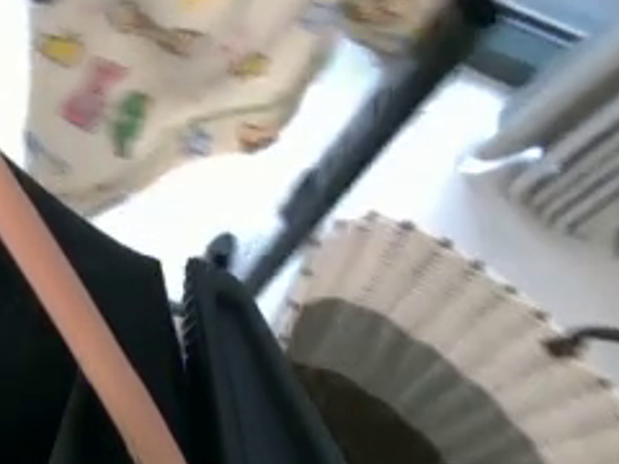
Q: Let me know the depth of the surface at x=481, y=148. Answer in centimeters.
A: 143.3
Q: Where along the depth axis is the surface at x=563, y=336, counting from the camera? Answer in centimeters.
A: 79.1
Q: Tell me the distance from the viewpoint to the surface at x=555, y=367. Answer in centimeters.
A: 81.4
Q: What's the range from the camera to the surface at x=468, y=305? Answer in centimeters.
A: 84.1
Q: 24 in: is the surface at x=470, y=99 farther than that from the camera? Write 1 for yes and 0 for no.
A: 1
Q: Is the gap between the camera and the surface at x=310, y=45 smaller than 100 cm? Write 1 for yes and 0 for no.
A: 1
